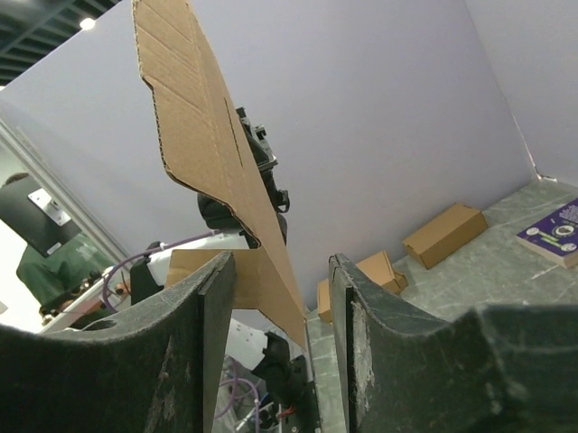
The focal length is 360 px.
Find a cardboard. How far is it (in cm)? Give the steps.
Position in the image: (456, 225)
Edges: (413, 257), (479, 210)
Apparent size = √((479 - 413)² + (257 - 210)²) = 81 px
True size ≈ 19.2 cm
Depth = focal length · true size / apparent size = 360 · 19.2 / 81 = 85.3 cm
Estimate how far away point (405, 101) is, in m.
0.851
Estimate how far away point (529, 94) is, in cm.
78.0
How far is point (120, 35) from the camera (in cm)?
76.1
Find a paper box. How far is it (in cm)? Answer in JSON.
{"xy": [376, 266], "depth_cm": 87.9}
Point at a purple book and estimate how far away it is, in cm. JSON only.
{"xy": [553, 236], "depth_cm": 69.9}
